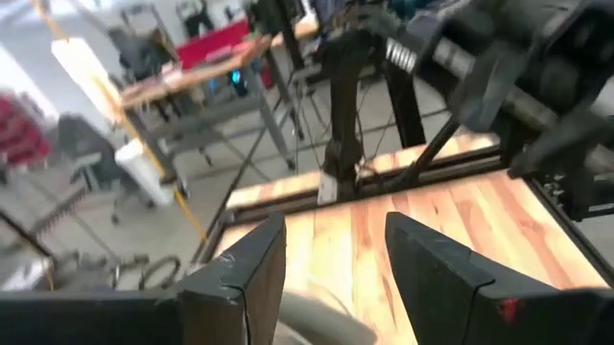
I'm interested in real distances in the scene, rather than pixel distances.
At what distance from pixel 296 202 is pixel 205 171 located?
2.74 m

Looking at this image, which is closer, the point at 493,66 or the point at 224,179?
the point at 493,66

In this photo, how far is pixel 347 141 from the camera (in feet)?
2.20

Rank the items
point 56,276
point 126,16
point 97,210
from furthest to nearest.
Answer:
1. point 126,16
2. point 97,210
3. point 56,276

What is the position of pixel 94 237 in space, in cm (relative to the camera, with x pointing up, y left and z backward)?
(-56.8, 198.7, -284.1)

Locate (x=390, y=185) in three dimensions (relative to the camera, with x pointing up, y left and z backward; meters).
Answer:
(-0.023, -0.194, -0.741)

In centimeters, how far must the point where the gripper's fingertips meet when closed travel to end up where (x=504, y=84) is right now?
19.5

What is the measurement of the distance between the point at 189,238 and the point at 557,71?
244.0 cm

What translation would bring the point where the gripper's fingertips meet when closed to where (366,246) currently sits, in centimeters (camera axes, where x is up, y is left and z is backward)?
(-12.6, -10.7, -52.7)

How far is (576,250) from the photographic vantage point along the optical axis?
0.48 m

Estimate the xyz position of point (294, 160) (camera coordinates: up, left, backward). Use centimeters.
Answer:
(13.3, 13.6, -271.3)

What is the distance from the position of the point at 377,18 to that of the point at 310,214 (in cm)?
49.4

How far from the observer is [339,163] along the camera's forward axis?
2.328ft

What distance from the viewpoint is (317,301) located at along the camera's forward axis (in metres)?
0.32

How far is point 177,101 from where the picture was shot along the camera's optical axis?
3036 mm

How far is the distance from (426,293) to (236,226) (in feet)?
2.65

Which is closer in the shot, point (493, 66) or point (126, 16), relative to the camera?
point (493, 66)

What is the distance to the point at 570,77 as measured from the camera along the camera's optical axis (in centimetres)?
23.3

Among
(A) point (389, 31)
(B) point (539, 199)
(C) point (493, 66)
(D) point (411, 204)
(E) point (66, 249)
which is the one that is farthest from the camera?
(E) point (66, 249)

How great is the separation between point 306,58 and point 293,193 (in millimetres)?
605

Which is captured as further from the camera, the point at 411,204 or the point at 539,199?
the point at 411,204

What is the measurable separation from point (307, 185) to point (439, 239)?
0.80m

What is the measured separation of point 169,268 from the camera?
2.11 metres

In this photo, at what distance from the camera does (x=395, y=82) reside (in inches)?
45.88

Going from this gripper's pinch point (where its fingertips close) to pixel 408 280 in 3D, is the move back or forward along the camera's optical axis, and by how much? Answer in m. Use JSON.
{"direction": "back", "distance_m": 0.023}

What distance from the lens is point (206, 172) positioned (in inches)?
130.39

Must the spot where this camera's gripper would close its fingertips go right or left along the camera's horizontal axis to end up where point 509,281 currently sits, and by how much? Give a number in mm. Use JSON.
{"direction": "right", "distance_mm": 31}
